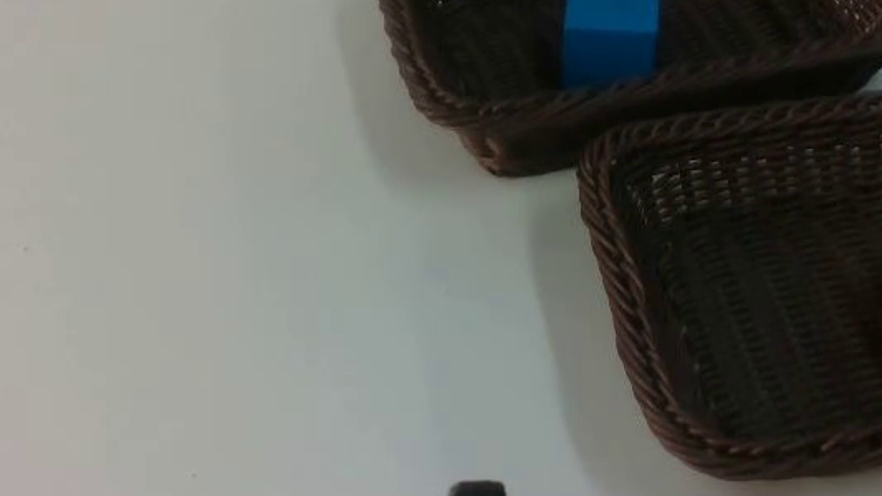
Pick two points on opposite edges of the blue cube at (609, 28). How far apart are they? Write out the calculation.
Actual span ≈ 4.8 cm
Endpoints: (565, 26), (658, 31)
Apparent span = √((658 − 565)² + (31 − 26)²) = 93 px
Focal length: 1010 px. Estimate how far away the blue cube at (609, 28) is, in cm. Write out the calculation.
Depth = focal length × actual span / apparent span = 1010 × 4.8 / 93 = 52.1 cm
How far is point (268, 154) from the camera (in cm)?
56.6
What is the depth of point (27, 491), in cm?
43.4
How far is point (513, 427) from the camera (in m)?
0.452
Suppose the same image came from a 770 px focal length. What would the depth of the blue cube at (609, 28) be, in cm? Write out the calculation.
Depth = focal length × actual span / apparent span = 770 × 4.8 / 93 = 39.7 cm
